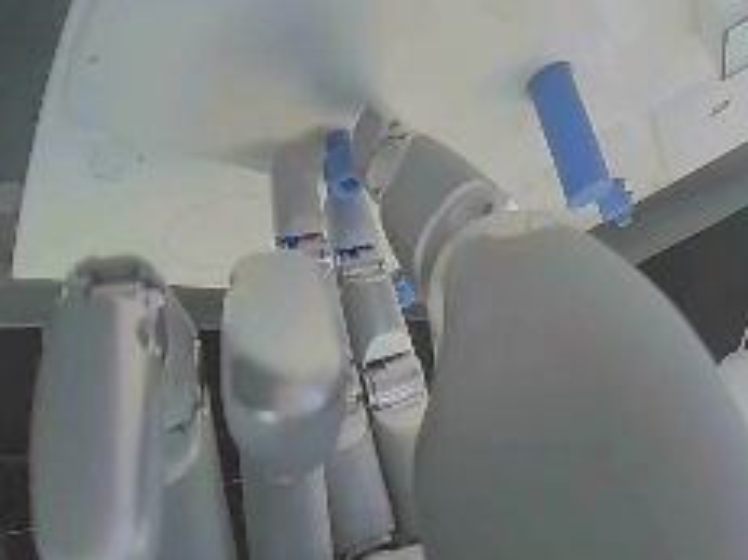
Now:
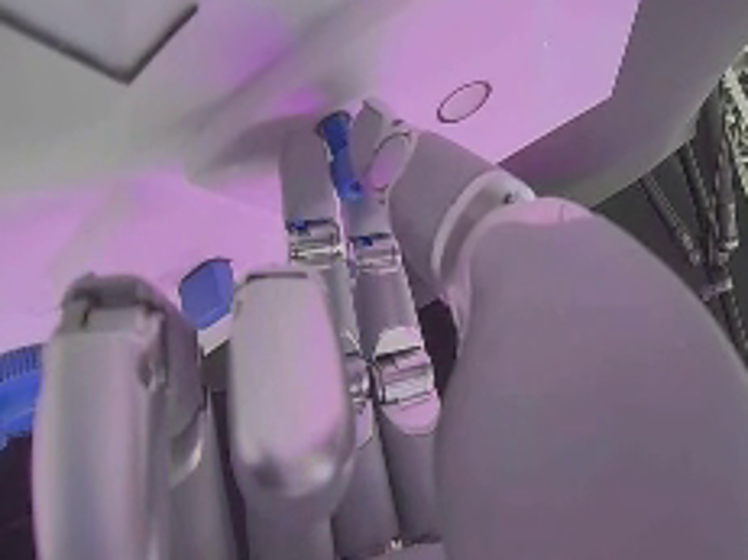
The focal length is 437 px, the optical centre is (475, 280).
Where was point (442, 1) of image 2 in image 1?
out of view
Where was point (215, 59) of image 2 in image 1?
[703, 71]
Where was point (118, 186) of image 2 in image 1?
[626, 122]
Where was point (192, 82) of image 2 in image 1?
[689, 79]
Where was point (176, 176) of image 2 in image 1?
[647, 123]
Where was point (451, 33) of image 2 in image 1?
out of view
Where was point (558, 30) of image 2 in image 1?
out of view
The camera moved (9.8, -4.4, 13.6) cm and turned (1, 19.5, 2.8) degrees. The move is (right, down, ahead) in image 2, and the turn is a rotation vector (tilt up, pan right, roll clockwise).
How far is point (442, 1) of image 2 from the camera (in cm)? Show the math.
Match in image 1: out of view, so can't triangulate
Depth ≈ 10.7 cm
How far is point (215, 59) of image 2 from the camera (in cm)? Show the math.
Match in image 1: (703, 71)
Lens distortion: too large to triangulate
Depth ≈ 8.3 cm
